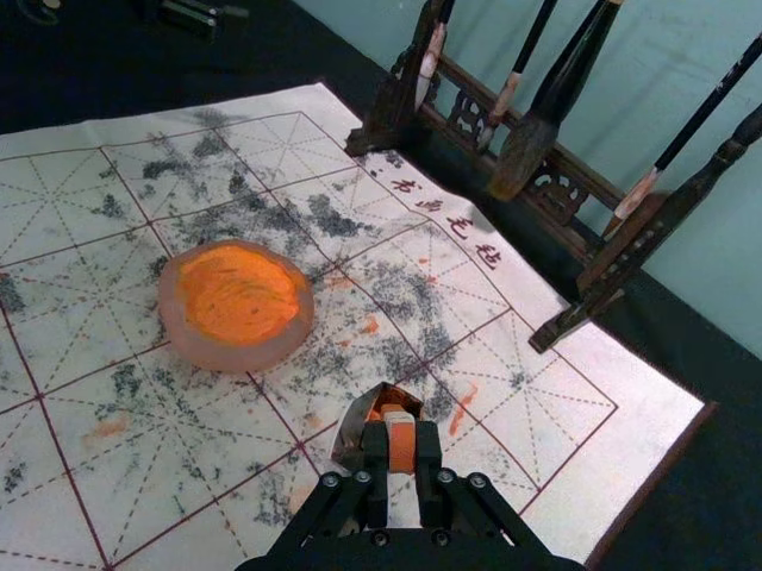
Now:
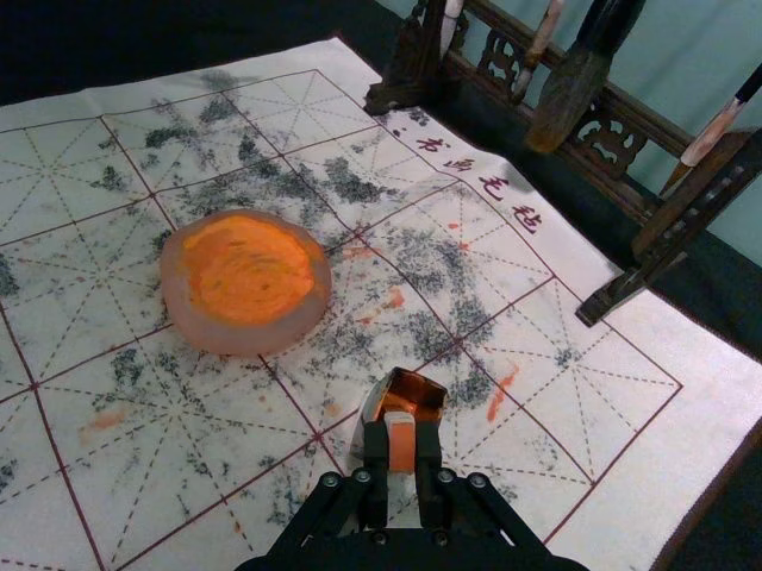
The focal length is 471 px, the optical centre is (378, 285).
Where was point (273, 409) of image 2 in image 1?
[260, 421]
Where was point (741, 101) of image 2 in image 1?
[659, 169]
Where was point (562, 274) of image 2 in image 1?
[518, 306]
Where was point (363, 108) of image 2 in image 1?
[344, 150]
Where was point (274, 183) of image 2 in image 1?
[262, 216]
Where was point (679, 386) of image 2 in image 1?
[615, 406]
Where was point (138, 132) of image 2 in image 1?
[136, 164]
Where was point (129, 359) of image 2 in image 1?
[128, 374]
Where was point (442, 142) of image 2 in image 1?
[414, 183]
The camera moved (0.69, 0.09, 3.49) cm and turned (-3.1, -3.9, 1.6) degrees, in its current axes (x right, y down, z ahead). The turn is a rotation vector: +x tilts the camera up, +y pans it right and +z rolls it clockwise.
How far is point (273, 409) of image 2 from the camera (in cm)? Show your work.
Match in image 1: (260, 421)
Lens distortion: small
Without the rotation = (260, 421) rotated by (3.1, 3.9, -1.6) degrees = (298, 395)
Shift in x = 298 - 273 = 25 px
Pixels from centre = 298 - 378 = -80 px
Depth = (focal length * move right - pixels from centre * move ahead) / shift = (471 * 0.69 - (-80) * 3.49) / 25 = (324.99 - (-279.2)) / 25 = 604.19 / 25 = 24.2 cm
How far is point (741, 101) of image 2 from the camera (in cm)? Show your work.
Match in image 1: (659, 169)
Lens distortion: small
Without the rotation = (659, 169) rotated by (3.1, 3.9, -1.6) degrees = (705, 127)
Shift in x = 705 - 741 = -36 px
Pixels from centre = 705 - 378 = 327 px
Depth = (focal length * move right - pixels from centre * move ahead) / shift = (471 * 0.69 - 327 * 3.49) / (-36) = (324.99 - 1141.23) / (-36) = -816.24 / (-36) = 22.7 cm
